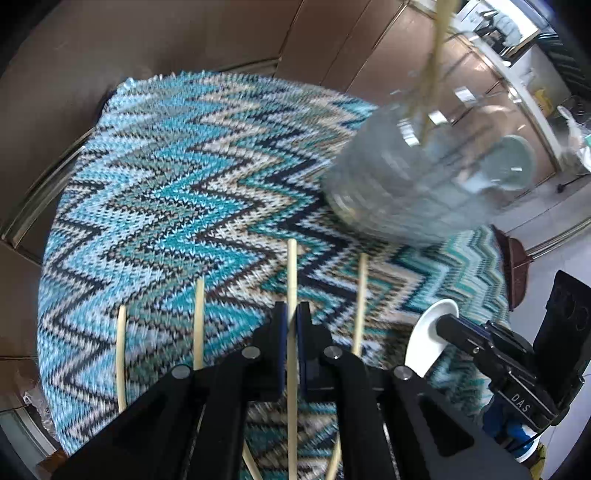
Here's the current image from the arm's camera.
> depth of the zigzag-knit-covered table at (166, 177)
That's 14.4 centimetres.
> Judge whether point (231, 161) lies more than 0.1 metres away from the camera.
yep
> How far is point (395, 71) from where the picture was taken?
It's about 63.2 centimetres away.
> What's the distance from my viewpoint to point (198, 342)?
11.6 centimetres or so.
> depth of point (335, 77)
I'd say 63.3 centimetres.
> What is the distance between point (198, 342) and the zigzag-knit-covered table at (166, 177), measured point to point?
Best guess: 11.7 centimetres.
